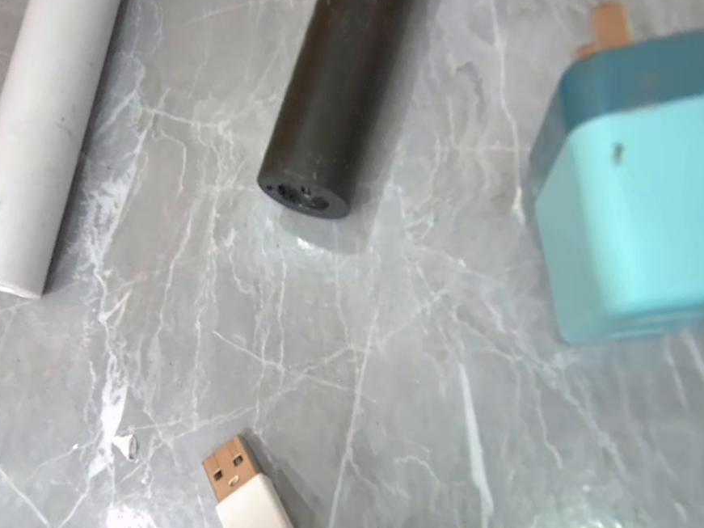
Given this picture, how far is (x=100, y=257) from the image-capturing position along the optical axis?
6.18 inches

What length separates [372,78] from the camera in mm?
141

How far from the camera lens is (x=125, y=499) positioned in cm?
13.6

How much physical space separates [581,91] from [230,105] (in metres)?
0.097

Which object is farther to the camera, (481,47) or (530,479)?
(481,47)

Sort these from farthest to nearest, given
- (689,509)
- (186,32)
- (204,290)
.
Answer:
(186,32)
(204,290)
(689,509)

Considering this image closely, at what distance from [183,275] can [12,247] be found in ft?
0.154

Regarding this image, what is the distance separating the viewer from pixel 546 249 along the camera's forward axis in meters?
0.133

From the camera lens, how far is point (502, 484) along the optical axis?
0.414ft

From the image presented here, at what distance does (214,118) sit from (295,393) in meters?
0.081

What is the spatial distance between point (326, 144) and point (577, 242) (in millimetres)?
59

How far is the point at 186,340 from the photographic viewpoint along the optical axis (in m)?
0.146

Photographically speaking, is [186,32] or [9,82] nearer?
[9,82]

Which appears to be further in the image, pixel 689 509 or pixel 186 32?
pixel 186 32

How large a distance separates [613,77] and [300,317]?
82mm

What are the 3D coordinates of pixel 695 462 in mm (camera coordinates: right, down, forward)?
(73, 41, 123)

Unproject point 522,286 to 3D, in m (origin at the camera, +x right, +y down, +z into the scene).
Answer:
(0.040, 0.006, 0.139)

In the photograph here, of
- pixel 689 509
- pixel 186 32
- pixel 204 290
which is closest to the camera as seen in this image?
pixel 689 509

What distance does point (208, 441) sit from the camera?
5.41 inches

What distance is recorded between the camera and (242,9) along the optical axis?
0.173 m

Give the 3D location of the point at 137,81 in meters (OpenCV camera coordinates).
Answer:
(-0.069, -0.053, 0.172)

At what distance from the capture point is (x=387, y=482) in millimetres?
129

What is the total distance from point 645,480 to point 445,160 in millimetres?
84
